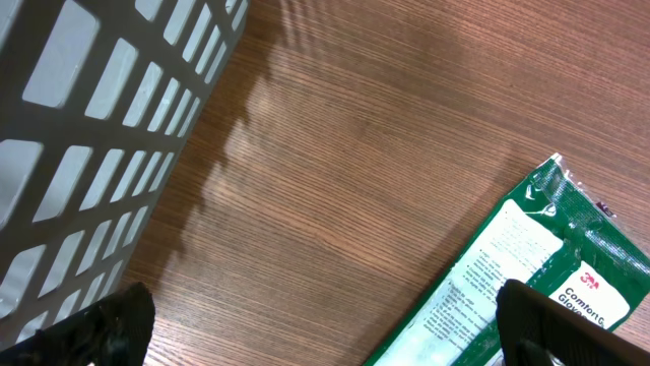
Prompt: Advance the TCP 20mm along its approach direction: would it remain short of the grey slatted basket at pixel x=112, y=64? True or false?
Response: True.

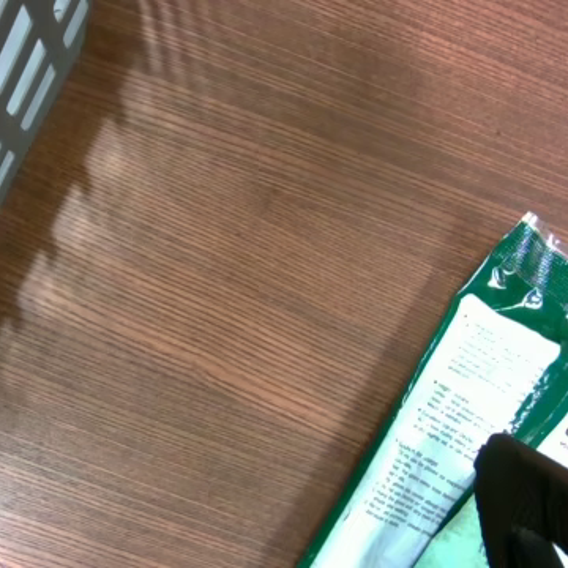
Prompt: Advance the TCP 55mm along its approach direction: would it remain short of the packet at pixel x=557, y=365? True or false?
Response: True.

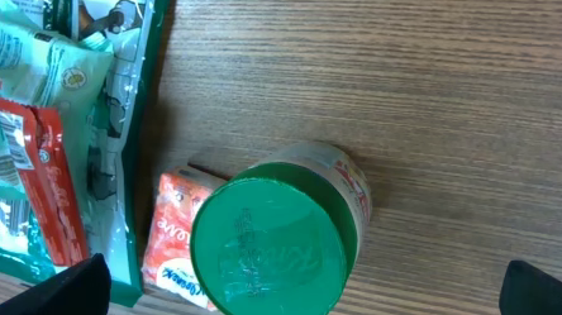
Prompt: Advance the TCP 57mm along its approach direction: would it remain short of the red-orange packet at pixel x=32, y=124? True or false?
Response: True.

